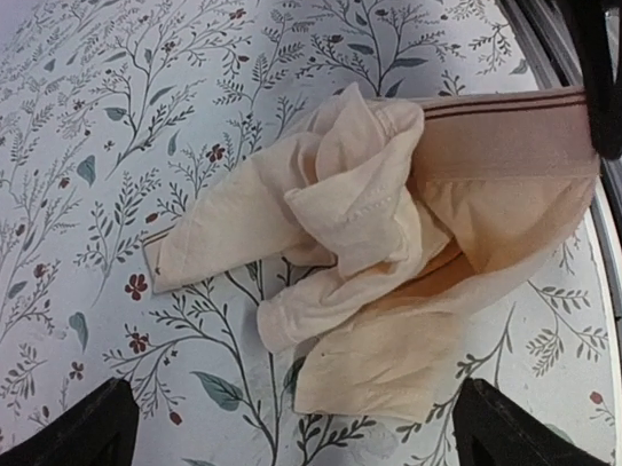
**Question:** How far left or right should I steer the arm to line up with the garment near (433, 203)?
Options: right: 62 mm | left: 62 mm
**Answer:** right: 62 mm

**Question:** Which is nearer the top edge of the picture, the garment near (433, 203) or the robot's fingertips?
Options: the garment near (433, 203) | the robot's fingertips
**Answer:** the garment near (433, 203)

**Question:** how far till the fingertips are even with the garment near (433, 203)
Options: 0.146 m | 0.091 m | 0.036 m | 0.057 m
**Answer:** 0.091 m

